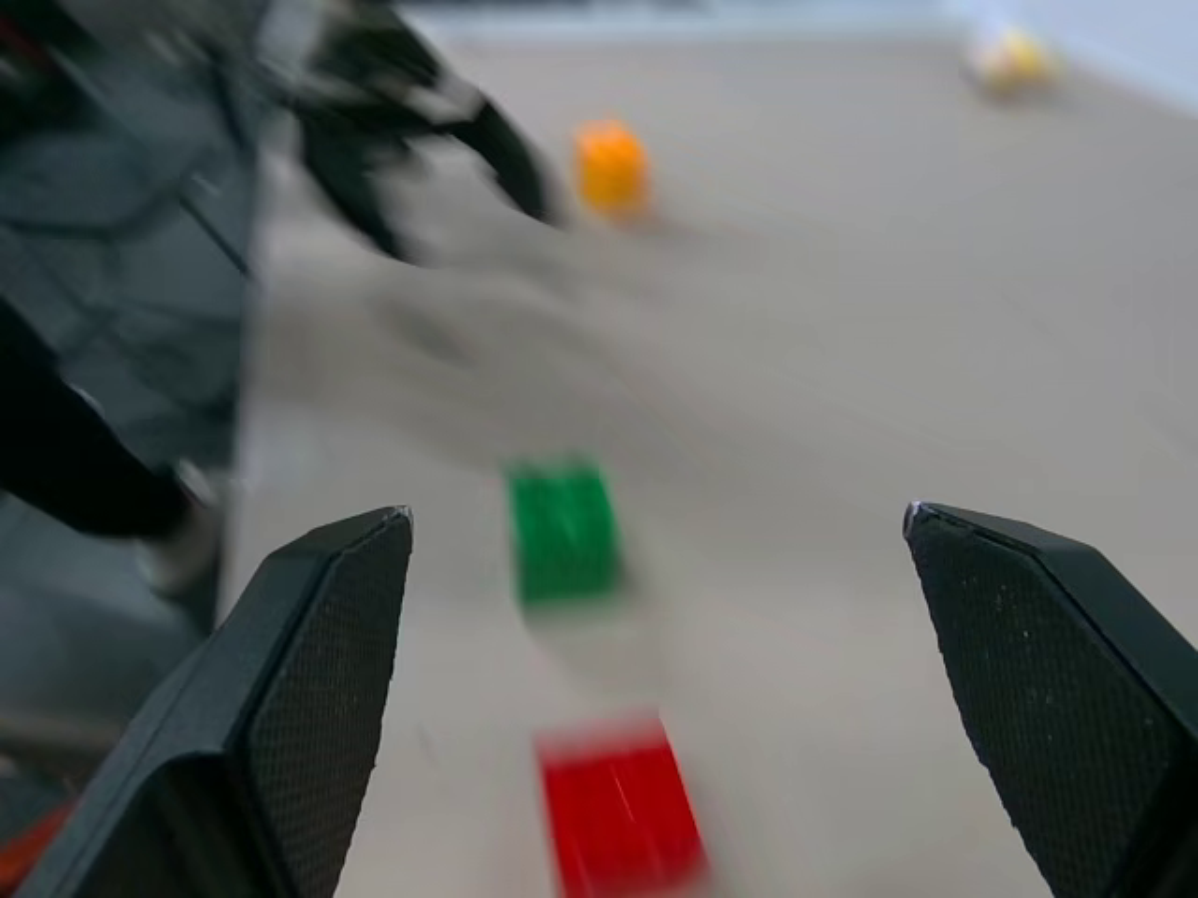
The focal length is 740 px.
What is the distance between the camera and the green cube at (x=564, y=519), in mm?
220
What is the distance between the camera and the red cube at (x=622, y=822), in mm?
157
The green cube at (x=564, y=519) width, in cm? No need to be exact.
3
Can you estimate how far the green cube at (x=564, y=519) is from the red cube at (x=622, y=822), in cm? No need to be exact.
9
